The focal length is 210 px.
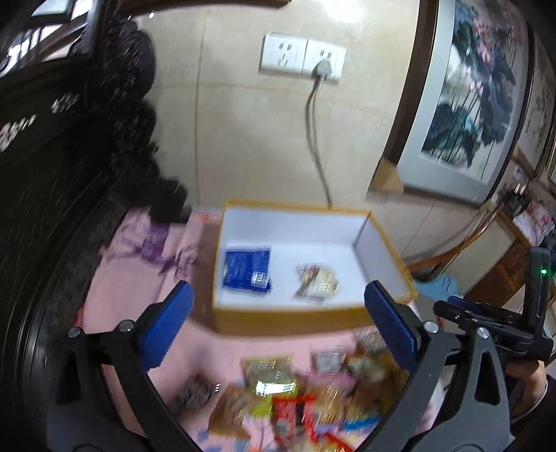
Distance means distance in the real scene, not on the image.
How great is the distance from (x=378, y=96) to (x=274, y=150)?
29.1cm

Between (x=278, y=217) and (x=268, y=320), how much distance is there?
0.23m

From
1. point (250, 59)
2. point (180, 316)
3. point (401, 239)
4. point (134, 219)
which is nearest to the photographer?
point (180, 316)

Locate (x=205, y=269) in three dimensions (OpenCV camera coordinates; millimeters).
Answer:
(-149, 100, 413)

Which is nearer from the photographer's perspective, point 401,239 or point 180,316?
point 180,316

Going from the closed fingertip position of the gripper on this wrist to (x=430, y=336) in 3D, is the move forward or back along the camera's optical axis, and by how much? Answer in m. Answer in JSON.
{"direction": "back", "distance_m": 0.074}

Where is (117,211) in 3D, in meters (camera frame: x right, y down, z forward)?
(-0.368, -0.022, 0.391)

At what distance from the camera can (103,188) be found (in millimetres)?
361

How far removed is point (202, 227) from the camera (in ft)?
1.66

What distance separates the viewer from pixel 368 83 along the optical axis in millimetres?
382

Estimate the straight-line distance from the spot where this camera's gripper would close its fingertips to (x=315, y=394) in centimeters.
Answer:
23.5

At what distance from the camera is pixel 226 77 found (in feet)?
1.19

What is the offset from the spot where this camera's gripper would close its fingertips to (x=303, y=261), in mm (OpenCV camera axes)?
(58, 55, 340)

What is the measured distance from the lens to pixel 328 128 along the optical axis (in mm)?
455

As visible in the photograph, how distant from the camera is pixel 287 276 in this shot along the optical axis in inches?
17.02

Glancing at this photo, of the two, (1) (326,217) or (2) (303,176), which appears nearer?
(1) (326,217)

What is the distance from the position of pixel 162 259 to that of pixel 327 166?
1.480 feet

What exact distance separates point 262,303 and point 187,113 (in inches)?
16.97

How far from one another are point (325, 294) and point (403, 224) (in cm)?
49.9

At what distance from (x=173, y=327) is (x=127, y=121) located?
16.71 inches

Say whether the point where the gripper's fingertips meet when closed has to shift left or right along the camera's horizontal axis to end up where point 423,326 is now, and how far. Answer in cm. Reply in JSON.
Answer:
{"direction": "right", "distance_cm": 5.8}

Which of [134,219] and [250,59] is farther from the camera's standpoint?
[134,219]

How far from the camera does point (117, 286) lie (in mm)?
327

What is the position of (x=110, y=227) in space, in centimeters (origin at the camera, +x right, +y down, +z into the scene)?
(-36.1, 1.4, 35.5)

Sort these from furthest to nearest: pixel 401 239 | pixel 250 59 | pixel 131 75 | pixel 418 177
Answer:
pixel 401 239 > pixel 418 177 > pixel 250 59 > pixel 131 75

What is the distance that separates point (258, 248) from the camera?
1.556 ft

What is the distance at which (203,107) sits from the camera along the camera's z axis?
40.0cm
